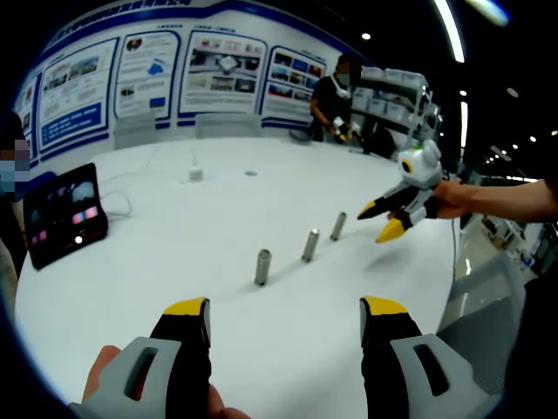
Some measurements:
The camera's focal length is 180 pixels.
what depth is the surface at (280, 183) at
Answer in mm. Maybe 519 mm.
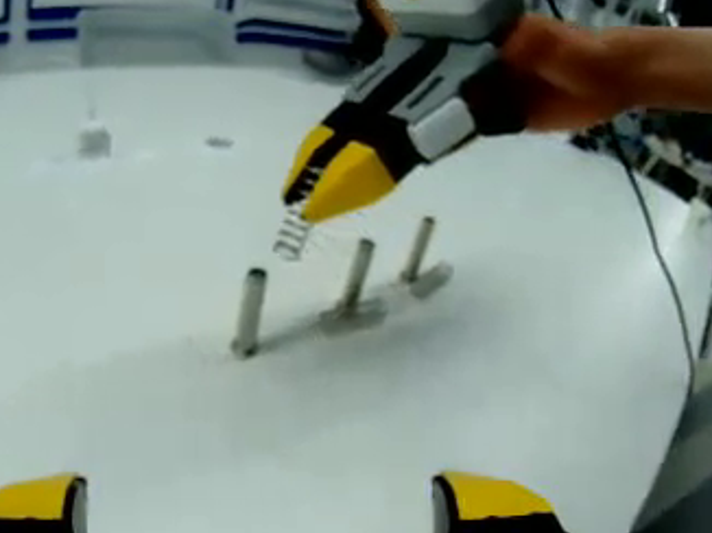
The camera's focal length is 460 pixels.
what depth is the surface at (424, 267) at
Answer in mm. Maybe 427 mm.
